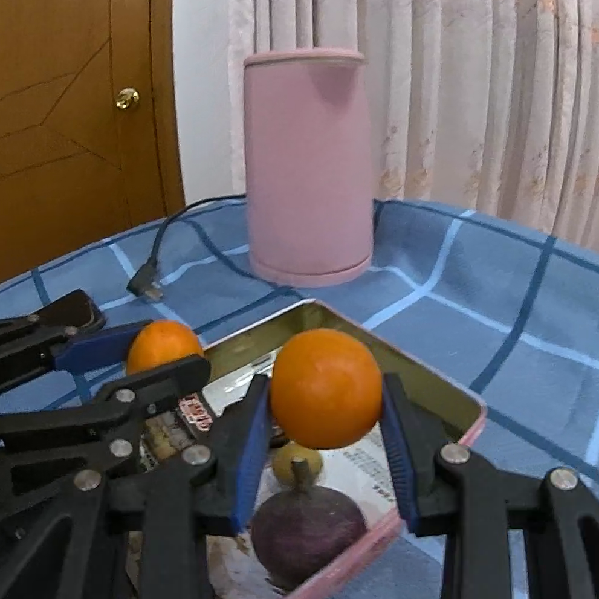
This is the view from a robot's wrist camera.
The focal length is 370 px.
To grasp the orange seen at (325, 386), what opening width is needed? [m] roughly 0.033 meters
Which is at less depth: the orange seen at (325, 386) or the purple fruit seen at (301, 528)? The orange is closer to the camera.
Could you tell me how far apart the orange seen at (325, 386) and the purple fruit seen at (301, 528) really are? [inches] Looks like 2.8 inches.
